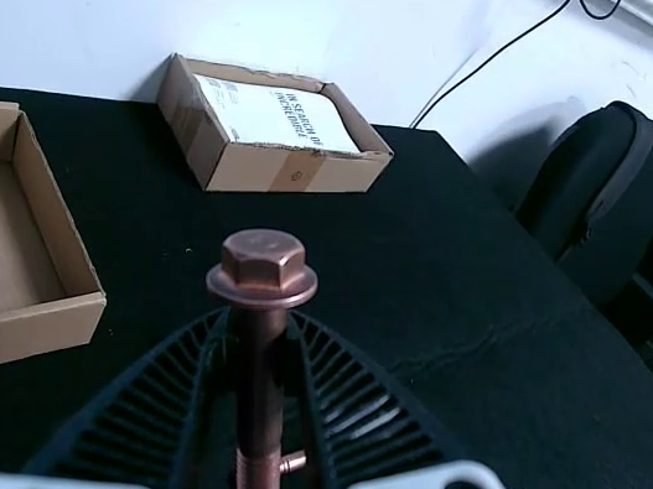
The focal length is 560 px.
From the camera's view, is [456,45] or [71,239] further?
[456,45]

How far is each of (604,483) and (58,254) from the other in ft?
1.37

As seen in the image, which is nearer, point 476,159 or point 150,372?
point 150,372

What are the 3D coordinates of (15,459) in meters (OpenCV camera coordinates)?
(-0.133, 0.092, 0.240)

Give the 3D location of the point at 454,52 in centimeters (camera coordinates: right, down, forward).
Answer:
(14.4, -21.7, 63.8)

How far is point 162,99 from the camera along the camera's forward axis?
0.44m

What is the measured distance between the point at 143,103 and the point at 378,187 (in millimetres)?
238

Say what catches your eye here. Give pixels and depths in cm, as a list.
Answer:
- copper hex-head bolt (262, 276): 11.2 cm

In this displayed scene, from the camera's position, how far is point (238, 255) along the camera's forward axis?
0.11 m

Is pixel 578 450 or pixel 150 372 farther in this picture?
pixel 578 450

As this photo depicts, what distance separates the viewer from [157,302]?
1.082 feet

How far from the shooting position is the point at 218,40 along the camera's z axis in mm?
442

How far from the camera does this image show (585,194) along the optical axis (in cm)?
86.2

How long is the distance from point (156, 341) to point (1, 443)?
0.297 ft

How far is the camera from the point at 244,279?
4.41 inches

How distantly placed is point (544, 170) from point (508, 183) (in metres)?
0.18

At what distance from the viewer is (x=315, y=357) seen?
0.11m

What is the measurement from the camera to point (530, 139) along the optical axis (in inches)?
37.05
